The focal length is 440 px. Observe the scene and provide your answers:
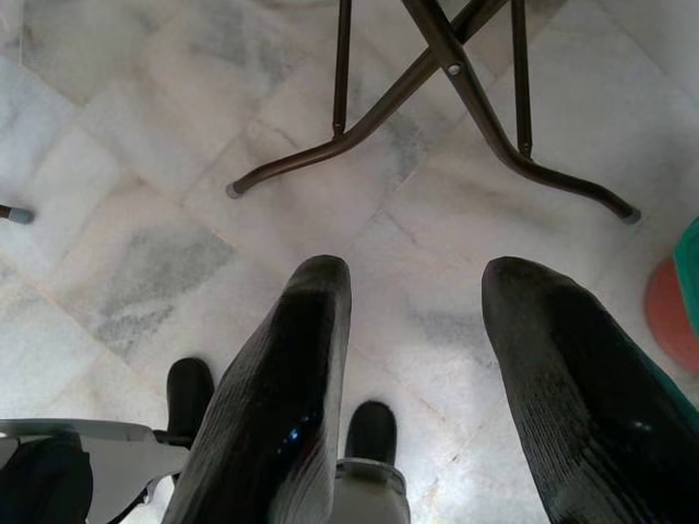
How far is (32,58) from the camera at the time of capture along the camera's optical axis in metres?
0.855

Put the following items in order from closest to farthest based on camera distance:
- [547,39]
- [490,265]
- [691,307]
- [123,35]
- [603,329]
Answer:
[603,329], [490,265], [691,307], [547,39], [123,35]

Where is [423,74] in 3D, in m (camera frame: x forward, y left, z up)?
(0.431, -0.072, 0.180)

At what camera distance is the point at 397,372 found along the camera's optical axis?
0.654 m

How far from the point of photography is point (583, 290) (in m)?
0.075

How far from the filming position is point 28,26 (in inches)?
34.42

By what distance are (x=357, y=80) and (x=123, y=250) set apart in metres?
0.492

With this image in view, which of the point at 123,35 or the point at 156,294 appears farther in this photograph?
the point at 123,35

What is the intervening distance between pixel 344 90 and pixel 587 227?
0.424m

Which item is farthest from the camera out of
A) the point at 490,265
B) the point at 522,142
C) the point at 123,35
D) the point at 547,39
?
the point at 123,35

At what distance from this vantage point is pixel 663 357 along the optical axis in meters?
0.643

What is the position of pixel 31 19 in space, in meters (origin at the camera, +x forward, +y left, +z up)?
(0.878, 0.637, 0.478)

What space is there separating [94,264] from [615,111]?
902mm

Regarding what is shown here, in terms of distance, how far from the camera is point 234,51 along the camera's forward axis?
80.4 centimetres

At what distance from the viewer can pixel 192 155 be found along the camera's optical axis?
30.03 inches

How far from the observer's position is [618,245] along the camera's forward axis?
67.2 cm

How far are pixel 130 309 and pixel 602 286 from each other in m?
0.740

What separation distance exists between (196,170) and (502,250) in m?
0.525

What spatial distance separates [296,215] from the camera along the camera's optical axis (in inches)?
28.32

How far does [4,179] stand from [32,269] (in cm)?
18.5

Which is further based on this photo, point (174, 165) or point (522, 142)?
point (174, 165)

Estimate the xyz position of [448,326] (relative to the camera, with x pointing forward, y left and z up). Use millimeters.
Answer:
(662, -148, -103)
